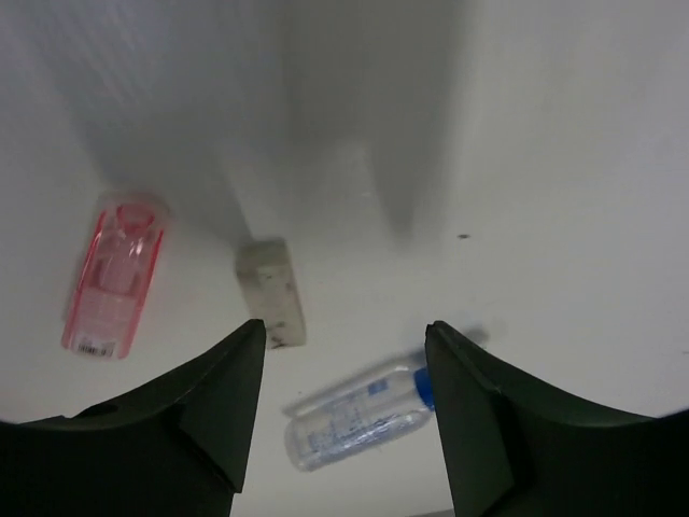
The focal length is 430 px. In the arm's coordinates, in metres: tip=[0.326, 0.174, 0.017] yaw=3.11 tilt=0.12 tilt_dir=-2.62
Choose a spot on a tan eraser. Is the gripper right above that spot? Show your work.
Tan eraser: pixel (271, 291)
Spot straight below the gripper: (336, 258)
Offset right in the picture ≈ -0.027 m
Offset up in the picture ≈ -0.005 m
Picture right, in the arm's axes = (cos(yaw), sin(yaw)) = (cos(3.11), sin(3.11)) = (-1.000, 0.032)
Picture up, in the arm's axes = (-sin(yaw), cos(yaw)) = (-0.032, -1.000)
Move = offset right × picture right + offset up × picture up = -0.027 × (-1.000, 0.032) + (-0.005) × (-0.032, -1.000) = (0.027, 0.004) m
Target = tip + move = (0.326, 0.174) + (0.027, 0.004) = (0.353, 0.178) m
Distance to move = √(0.027² + 0.004²) = 0.027 m
Lined up (within 0.02 m)? 0.027 ≥ 0.02, so no
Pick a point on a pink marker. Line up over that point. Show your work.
Pink marker: pixel (111, 278)
Spot straight below the gripper: (336, 258)
Offset right in the picture ≈ -0.083 m
Offset up in the picture ≈ 0.009 m (measured in the arm's xy plane; from this camera angle, the point appears below the landing spot)
Picture right, in the arm's axes = (cos(yaw), sin(yaw)) = (cos(3.11), sin(3.11)) = (-1.000, 0.032)
Picture up, in the arm's axes = (-sin(yaw), cos(yaw)) = (-0.032, -1.000)
Move = offset right × picture right + offset up × picture up = -0.083 × (-1.000, 0.032) + 0.009 × (-0.032, -1.000) = (0.083, -0.012) m
Target = tip + move = (0.326, 0.174) + (0.083, -0.012) = (0.409, 0.162) m
Distance to move = √(0.083² + (-0.012)²) = 0.084 m
Already lined up (within 0.02 m)? 0.084 ≥ 0.02, so no
